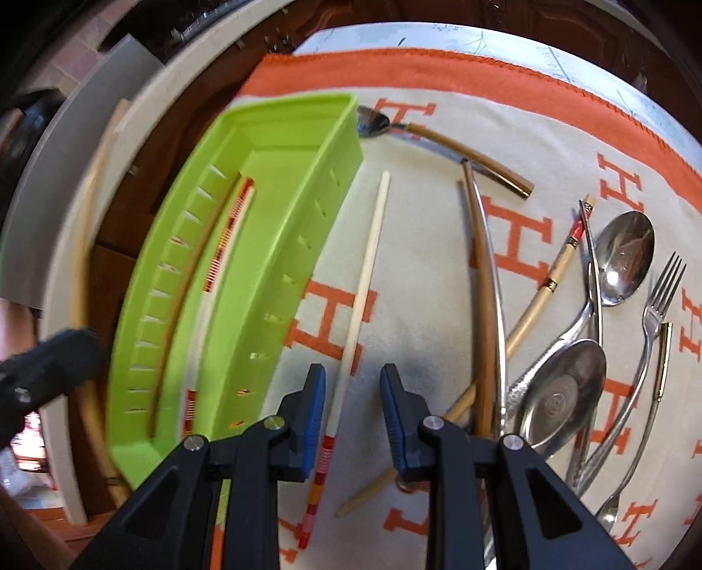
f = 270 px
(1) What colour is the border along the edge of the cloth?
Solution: The border is orange.
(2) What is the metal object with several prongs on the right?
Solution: A fork
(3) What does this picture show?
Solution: A black gripper is held over a cloth-covered table with chopsticks, metal cutlery and a green plastic basket on it.
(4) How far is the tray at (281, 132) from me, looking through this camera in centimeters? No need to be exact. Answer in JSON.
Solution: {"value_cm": 16}
